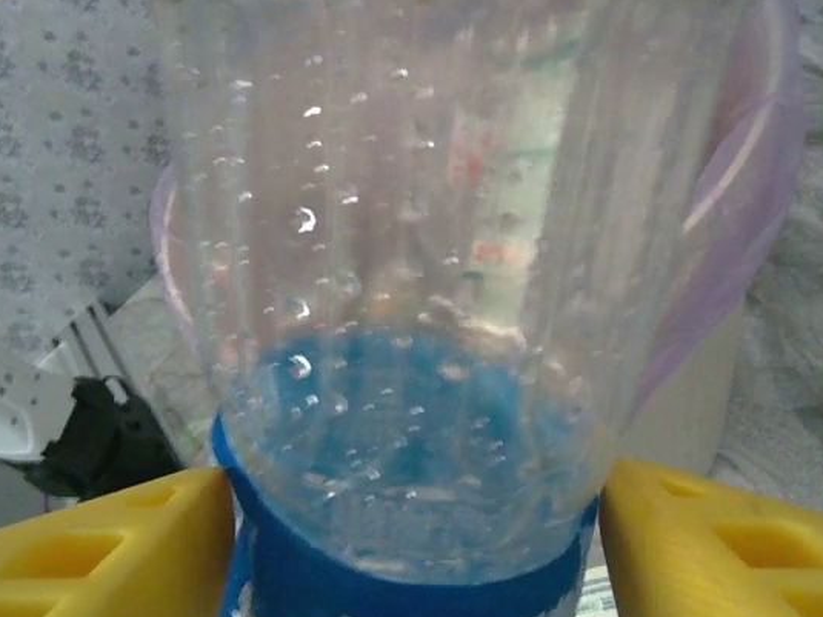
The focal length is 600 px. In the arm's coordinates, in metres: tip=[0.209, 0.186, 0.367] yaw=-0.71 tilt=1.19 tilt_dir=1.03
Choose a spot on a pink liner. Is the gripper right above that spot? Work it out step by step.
Pink liner: at (780, 126)
Where the gripper would land: below the picture
Offset right in the picture ≈ 0.096 m
Offset up in the picture ≈ 0.110 m
Picture right, in the arm's axes = (cos(yaw), sin(yaw)) = (cos(-0.71), sin(-0.71)) = (0.758, -0.652)
Picture up, in the arm's axes = (-sin(yaw), cos(yaw)) = (0.652, 0.758)
Move = offset right × picture right + offset up × picture up = 0.096 × (0.758, -0.652) + 0.110 × (0.652, 0.758) = (0.144, 0.021) m
Goal = tip + move = (0.209, 0.186) + (0.144, 0.021) = (0.353, 0.207) m
Distance to move = √(0.144² + 0.021²) = 0.146 m
Lined up (within 0.02 m)? 0.146 ≥ 0.02, so no
